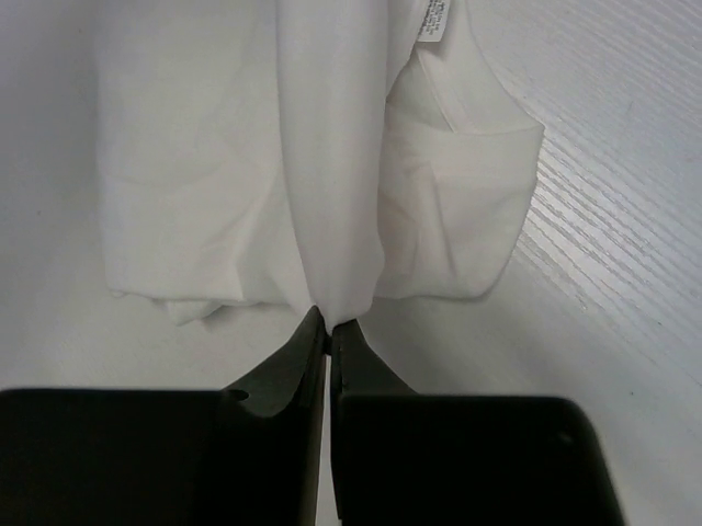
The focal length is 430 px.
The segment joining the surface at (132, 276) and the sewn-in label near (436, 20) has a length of 20.4 cm.
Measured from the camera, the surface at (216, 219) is 22.1 cm away.
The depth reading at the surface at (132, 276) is 23.1 cm.
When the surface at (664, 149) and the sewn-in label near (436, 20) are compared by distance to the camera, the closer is the surface at (664, 149).
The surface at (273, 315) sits 24.6 cm from the camera.
